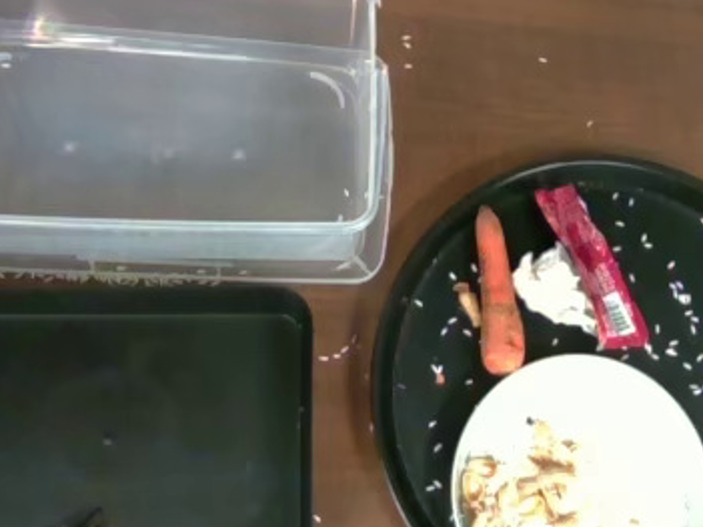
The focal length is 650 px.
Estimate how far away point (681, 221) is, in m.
0.525
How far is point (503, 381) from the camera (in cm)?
45.1
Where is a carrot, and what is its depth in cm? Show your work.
Location: (503, 325)
Endpoints: (496, 214), (504, 372)
Size in the image = √((504 - 496)² + (372 - 214)²) = 158 px
Real size ≈ 11.9 cm
Depth = focal length × real size / size in the image = 650 × 11.9 / 158 = 49.0 cm
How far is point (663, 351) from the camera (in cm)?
49.7
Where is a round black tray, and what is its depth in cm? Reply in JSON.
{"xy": [659, 209], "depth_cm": 52.5}
